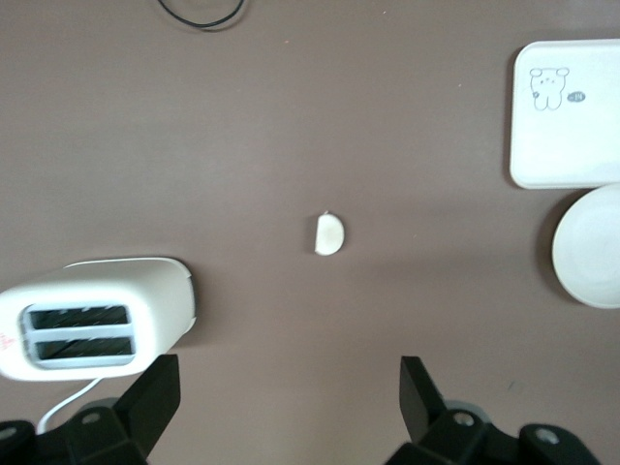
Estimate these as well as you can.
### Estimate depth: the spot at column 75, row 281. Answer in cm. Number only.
49.4

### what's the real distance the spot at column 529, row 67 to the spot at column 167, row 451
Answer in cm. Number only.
89.0

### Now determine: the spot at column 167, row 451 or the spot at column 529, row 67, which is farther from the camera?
spot at column 167, row 451

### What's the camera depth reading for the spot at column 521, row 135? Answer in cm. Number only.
59.3

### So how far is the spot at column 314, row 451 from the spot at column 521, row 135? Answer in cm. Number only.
64.2

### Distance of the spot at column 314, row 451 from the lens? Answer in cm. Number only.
66.6

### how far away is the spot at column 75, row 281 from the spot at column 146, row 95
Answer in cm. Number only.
30.3

